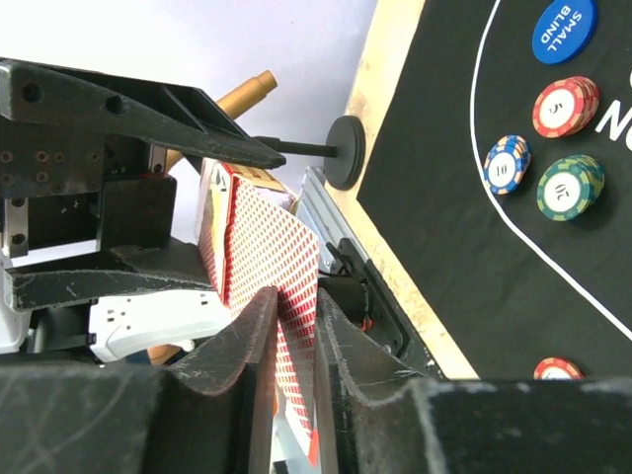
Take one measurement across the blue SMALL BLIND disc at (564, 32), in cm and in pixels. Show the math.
Physical span ≈ 4.6 cm
Endpoints: (533, 32), (592, 32)
Span in pixels = 592 - 533 = 59 px
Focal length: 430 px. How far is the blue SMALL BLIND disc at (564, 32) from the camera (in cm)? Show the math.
Distance = focal length * physical span / span in pixels = 430 * 4.6 / 59 = 33.5 cm
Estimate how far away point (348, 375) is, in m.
0.073
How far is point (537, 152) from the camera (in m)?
0.336
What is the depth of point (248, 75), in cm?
64.7
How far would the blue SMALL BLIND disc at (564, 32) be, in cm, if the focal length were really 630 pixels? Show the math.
Distance = focal length * physical span / span in pixels = 630 * 4.6 / 59 = 49.1 cm
